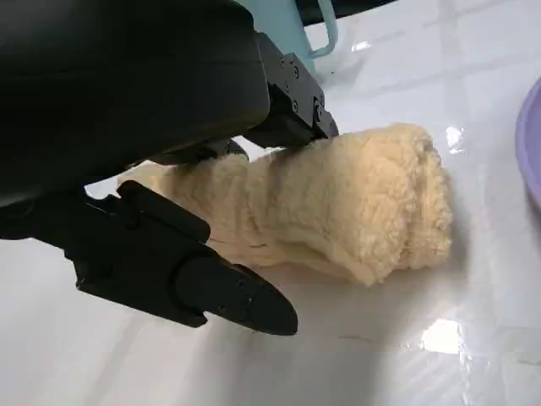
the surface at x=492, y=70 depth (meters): 0.216
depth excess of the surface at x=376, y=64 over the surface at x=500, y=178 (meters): 0.126
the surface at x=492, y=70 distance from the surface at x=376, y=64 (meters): 0.100
